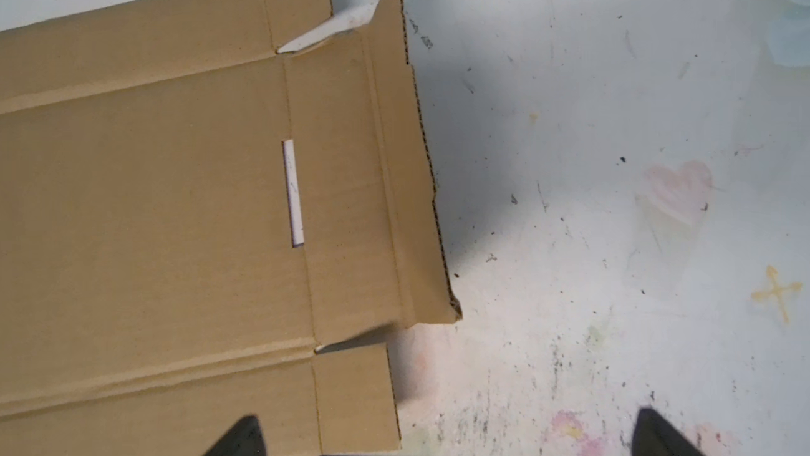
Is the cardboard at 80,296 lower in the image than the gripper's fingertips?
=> No.
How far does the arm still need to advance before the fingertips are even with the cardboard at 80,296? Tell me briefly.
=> Approx. 12.2cm.
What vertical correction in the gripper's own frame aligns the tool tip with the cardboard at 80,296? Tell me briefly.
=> It's 6.8cm down.
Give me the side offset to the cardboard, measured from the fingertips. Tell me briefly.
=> That's 20.4cm left.
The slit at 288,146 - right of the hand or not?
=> no
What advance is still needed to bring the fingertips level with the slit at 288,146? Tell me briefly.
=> That'd be 16.9cm.
